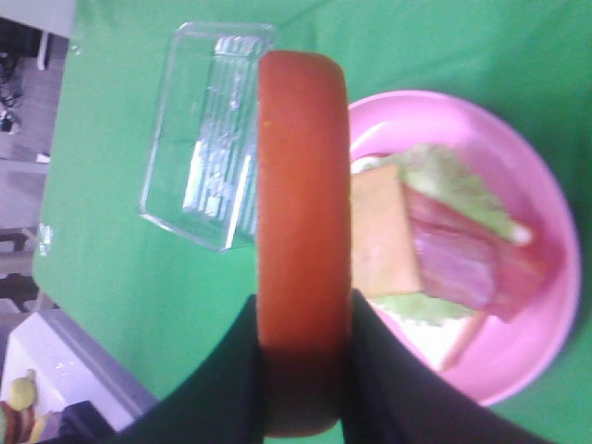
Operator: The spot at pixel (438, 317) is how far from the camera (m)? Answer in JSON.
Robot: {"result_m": 0.291}
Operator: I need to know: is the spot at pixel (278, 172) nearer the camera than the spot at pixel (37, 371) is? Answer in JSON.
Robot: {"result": true}
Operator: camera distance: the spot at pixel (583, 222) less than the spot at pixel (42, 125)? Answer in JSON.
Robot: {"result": true}
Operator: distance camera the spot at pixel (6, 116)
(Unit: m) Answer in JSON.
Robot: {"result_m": 2.515}
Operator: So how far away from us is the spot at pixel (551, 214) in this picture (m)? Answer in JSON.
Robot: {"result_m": 0.262}
